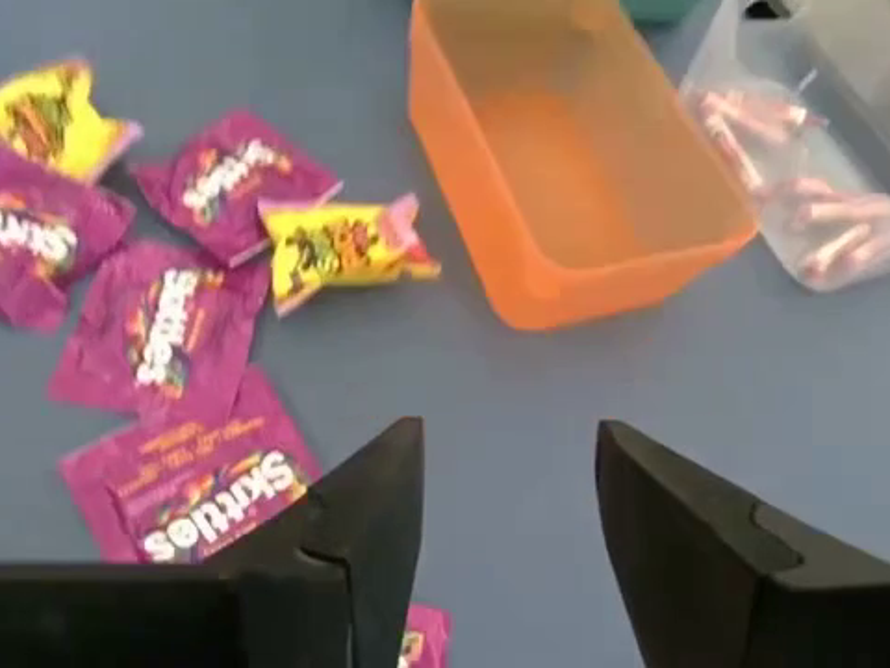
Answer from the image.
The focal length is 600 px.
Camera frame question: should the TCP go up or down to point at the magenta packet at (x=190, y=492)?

Down

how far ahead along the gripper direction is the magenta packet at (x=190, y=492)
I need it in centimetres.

9.8 cm

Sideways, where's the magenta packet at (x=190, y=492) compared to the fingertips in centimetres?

11.4 cm to the left

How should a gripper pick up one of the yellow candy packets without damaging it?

Close gently around the middle of the packet, using just enough force to lift it without crushing the contents or tearing the wrapper.

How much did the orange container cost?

I can't tell the orange container's price from the photo.

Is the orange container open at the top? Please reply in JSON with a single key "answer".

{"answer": "yes"}

